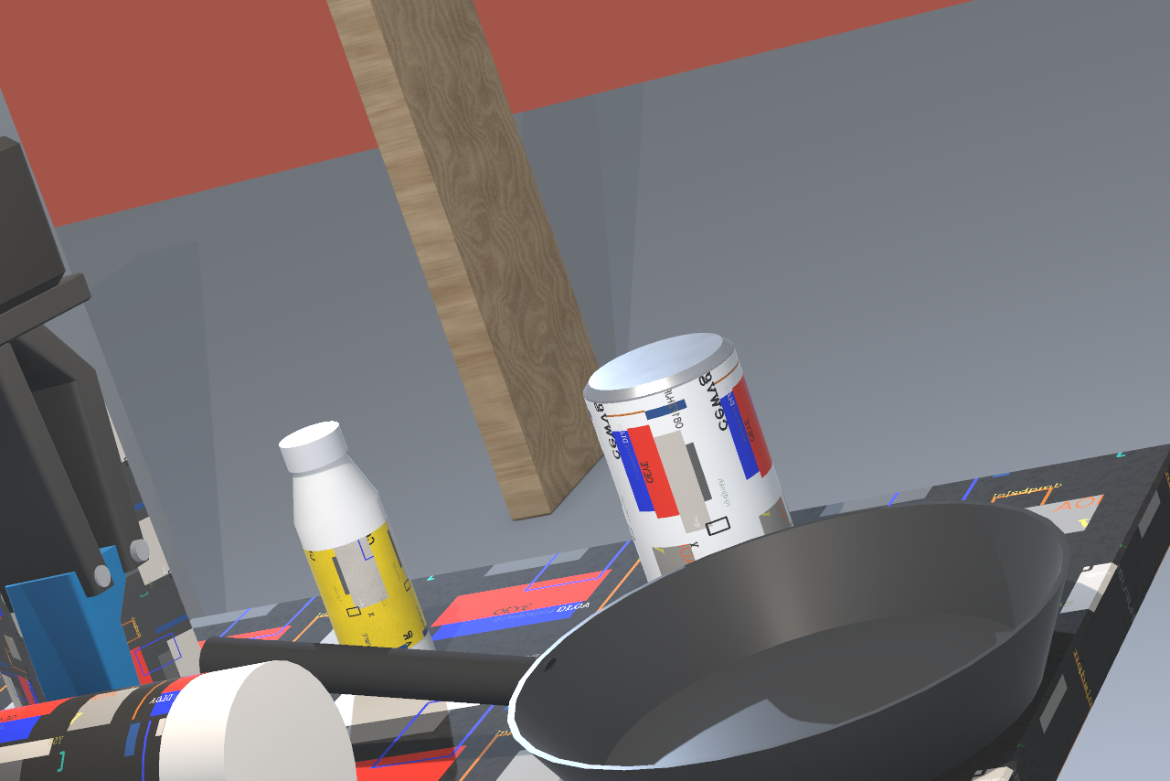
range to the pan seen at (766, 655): 1.44 m
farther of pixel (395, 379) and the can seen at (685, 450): Pixel (395, 379)
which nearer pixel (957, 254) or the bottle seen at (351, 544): The bottle seen at (351, 544)
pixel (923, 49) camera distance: 5.70 m
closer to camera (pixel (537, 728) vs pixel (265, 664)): Pixel (265, 664)
